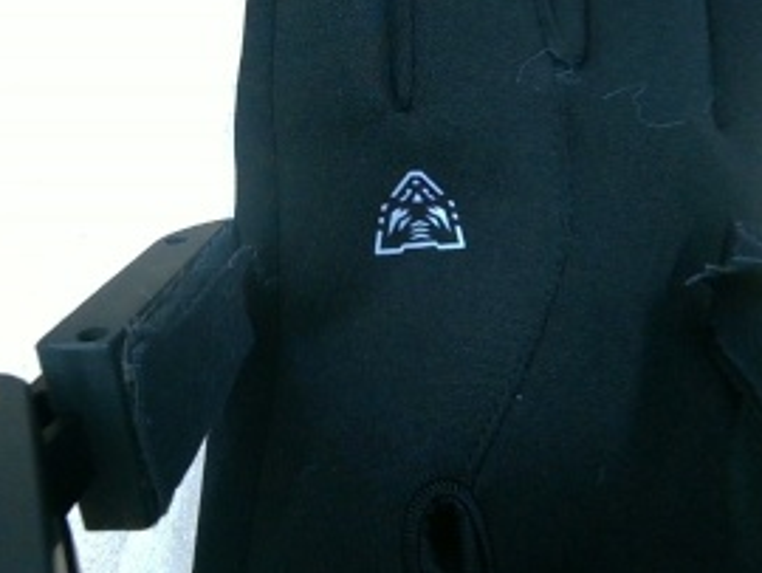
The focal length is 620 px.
Prompt: The small white triangular logo located at column 419, row 224: how wide?
Response: 0.5 inches

Prompt: Distance of the small white triangular logo located at column 419, row 224 relative to the glove located at column 492, row 444?
Response: 1.5 inches

